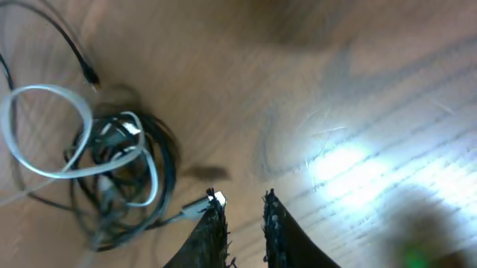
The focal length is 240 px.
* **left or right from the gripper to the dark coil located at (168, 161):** left
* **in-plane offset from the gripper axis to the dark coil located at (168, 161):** 7.3 centimeters left, 6.2 centimeters down
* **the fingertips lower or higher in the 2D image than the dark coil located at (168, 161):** lower
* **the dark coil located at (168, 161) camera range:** 25.5 centimeters
